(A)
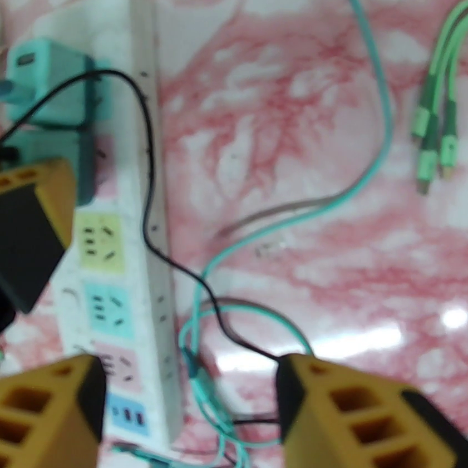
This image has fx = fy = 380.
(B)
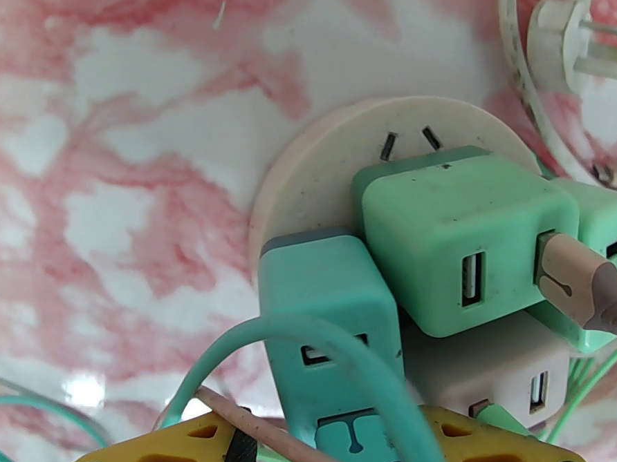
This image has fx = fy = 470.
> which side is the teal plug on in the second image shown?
right
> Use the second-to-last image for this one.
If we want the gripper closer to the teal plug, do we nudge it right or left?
left
